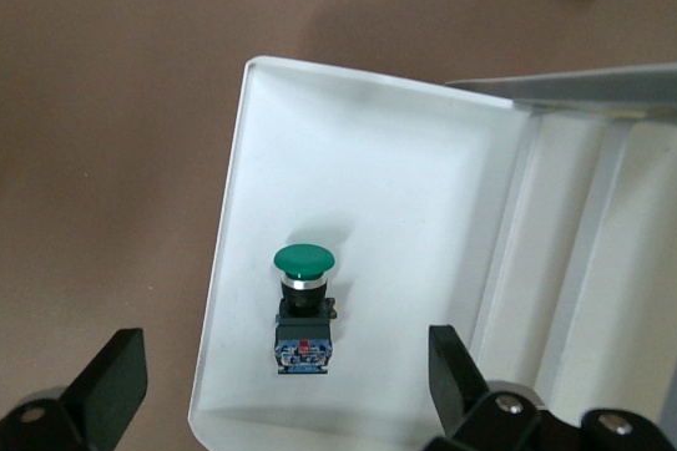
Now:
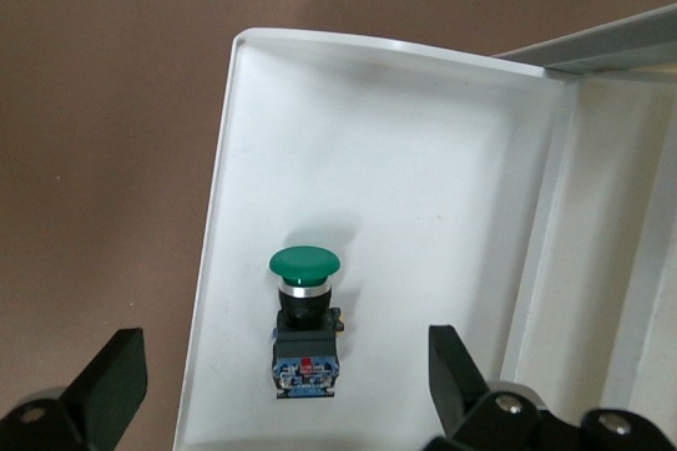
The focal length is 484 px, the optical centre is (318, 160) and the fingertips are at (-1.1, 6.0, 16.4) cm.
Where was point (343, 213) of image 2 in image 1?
[339, 216]
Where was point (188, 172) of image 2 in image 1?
[203, 172]
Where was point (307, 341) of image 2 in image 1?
[305, 326]
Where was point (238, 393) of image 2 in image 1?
[245, 368]
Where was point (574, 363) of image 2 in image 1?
[522, 354]
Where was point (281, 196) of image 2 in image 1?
[285, 200]
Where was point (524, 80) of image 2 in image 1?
[496, 110]
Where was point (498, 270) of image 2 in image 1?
[472, 270]
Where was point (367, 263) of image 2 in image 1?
[359, 260]
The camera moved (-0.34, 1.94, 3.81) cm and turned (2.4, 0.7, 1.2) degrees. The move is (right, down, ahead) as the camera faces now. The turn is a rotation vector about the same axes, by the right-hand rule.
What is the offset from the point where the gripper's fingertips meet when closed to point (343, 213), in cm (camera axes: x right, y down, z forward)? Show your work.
In image 1: (339, 216)
Lens distortion: small
Without the rotation = (339, 216) rotated by (-2.4, -0.7, -1.2) degrees = (335, 236)
Parallax in y = 236 - 213 = 23 px
Pixels from centre = 236 - 160 = 76 px
Depth = (focal length * move down - pixels from centre * move ahead) / parallax = (484 * 1.94 - 76 * 3.81) / 23 = (938.96 - 289.56) / 23 = 649.4 / 23 = 28.2 cm
Right of the camera = (x - centre x) * depth / focal length = (343 - 318) * 28.2 / 484 = 1.5 cm
Down from the camera = (y - centre y) * depth / focal length = (213 - 160) * 28.2 / 484 = 3.1 cm
From the fingertips = (right, down, depth) - fingertips = (1.5, 3.1, 28.2) - (-1.1, 6.0, 16.4) = (2.6, -2.9, 11.8) cm
Is that point where the fingertips would close? no
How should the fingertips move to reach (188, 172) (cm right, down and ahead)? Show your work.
In image 1: (203, 172)
Lens distortion: small
Without the rotation = (203, 172) rotated by (-2.4, -0.7, -1.2) degrees = (197, 195)
Parallax in y = 195 - 172 = 23 px
Pixels from centre = 195 - 160 = 35 px
Depth = (focal length * move down - pixels from centre * move ahead) / parallax = (484 * 1.94 - 35 * 3.81) / 23 = (938.96 - 133.35) / 23 = 805.61 / 23 = 35.0 cm
Right of the camera = (x - centre x) * depth / focal length = (188 - 318) * 35.0 / 484 = -9.4 cm
Down from the camera = (y - centre y) * depth / focal length = (172 - 160) * 35.0 / 484 = 0.9 cm
From the fingertips = (right, down, depth) - fingertips = (-9.4, 0.9, 35.0) - (-1.1, 6.0, 16.4) = (-8.3, -5.1, 18.6) cm
Is that point where the fingertips would close? no
